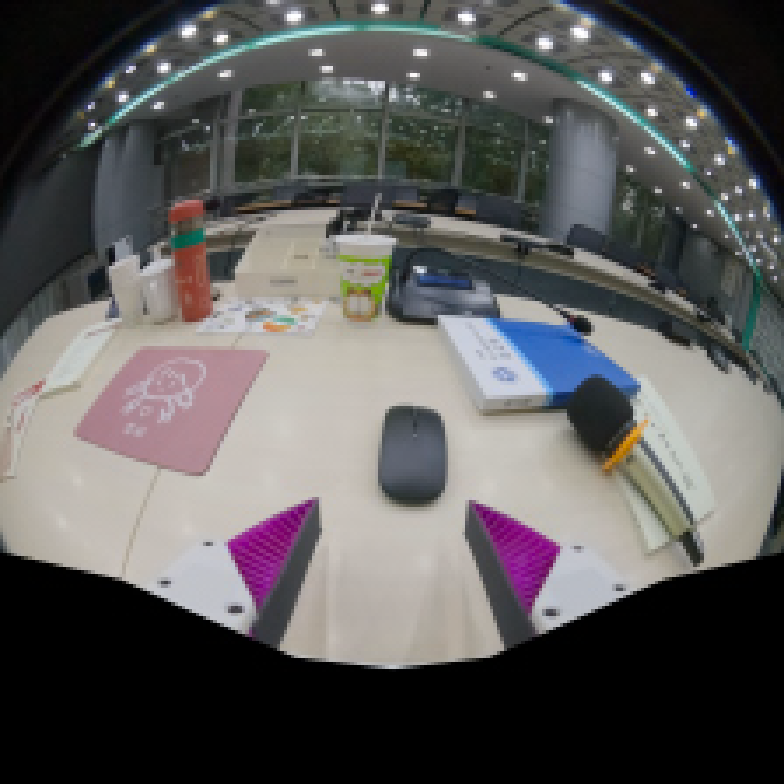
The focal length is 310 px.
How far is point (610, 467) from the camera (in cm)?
25.9
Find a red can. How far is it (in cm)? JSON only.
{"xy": [187, 218], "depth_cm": 34.9}
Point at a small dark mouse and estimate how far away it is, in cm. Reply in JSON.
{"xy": [411, 460], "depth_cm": 24.9}
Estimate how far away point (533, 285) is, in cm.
235.3
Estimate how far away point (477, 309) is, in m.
0.515
